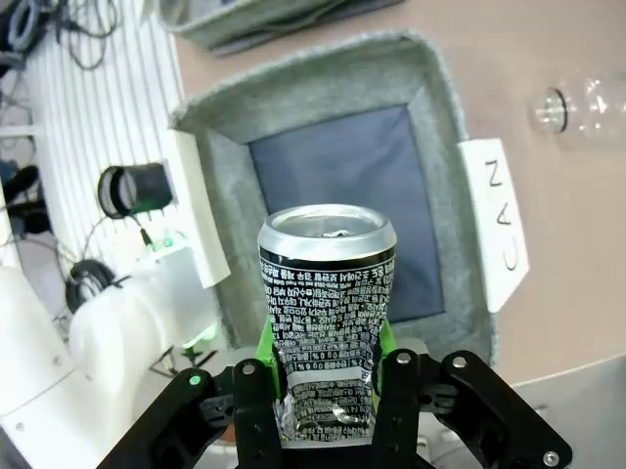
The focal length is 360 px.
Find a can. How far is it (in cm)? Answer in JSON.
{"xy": [327, 254], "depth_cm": 10.7}
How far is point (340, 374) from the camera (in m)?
0.119
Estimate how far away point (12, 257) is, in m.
0.562
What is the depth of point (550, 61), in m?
0.272
